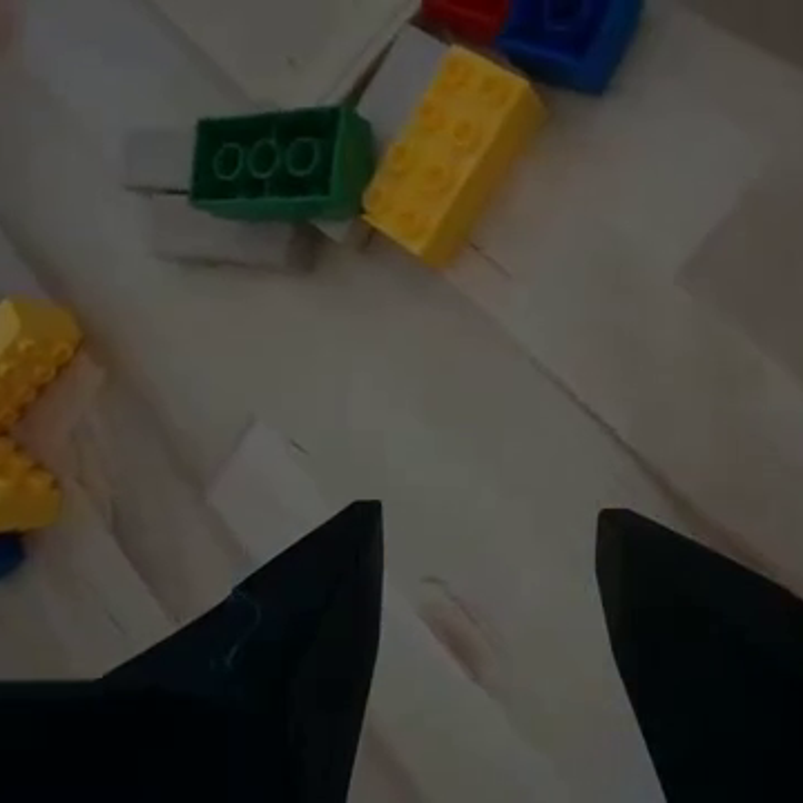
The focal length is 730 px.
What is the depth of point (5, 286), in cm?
36.4
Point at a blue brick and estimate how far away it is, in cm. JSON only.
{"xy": [565, 41], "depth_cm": 21.7}
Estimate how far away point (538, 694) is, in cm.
23.2
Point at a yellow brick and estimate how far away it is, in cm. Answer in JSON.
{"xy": [476, 121], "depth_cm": 23.1}
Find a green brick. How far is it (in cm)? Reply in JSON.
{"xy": [282, 166], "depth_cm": 24.6}
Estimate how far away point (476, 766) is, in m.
0.240
